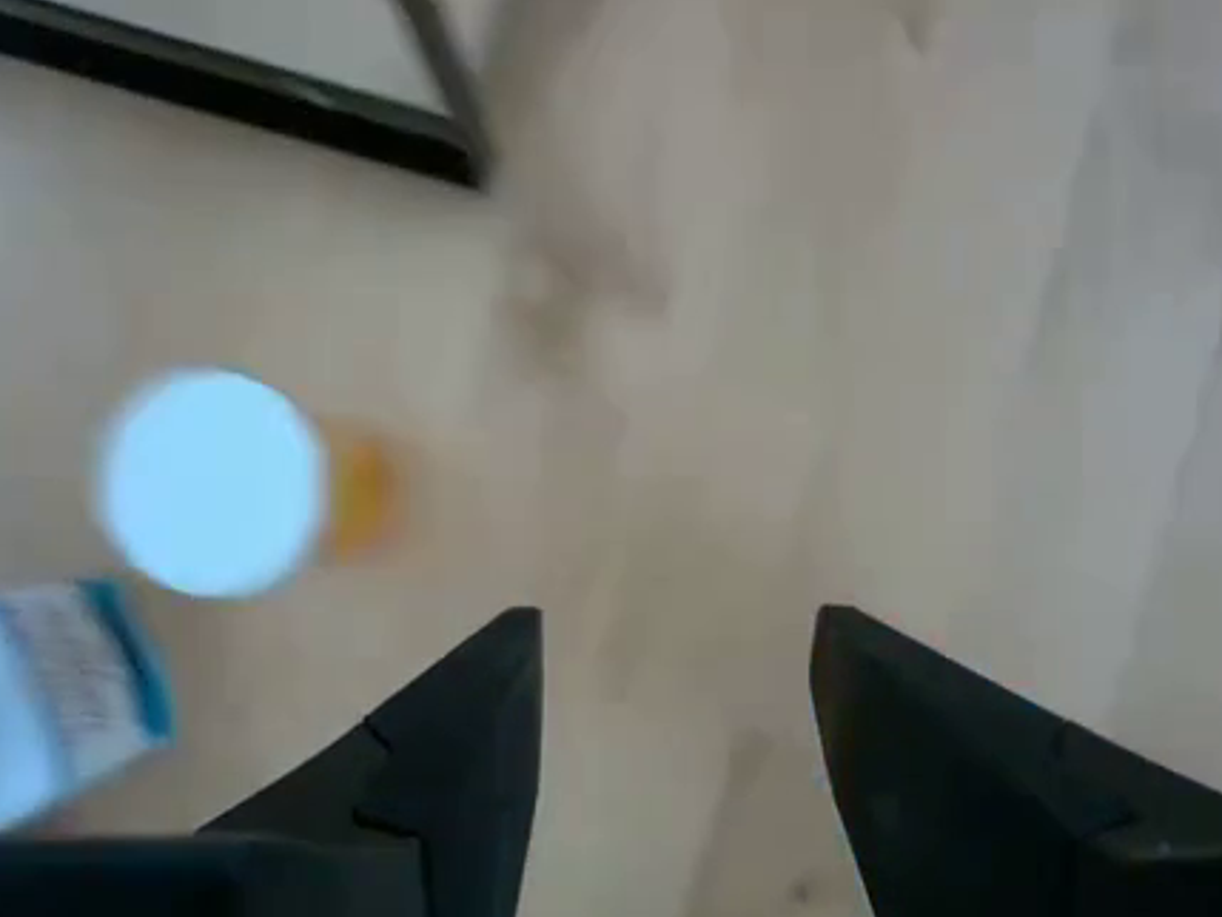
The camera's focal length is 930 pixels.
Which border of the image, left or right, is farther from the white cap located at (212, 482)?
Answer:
right
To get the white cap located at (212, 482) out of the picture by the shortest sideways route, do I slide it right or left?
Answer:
left
